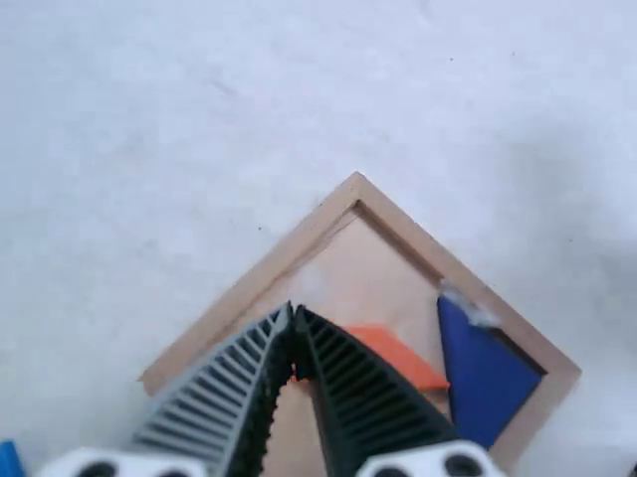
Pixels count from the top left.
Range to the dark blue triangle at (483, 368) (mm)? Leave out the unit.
171

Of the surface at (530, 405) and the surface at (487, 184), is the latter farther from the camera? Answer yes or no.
Yes

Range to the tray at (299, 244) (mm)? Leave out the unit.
183

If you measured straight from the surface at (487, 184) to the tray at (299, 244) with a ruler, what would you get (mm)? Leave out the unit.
88

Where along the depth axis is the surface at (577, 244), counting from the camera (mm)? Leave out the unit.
192

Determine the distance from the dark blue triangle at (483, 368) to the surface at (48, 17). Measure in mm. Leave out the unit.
253

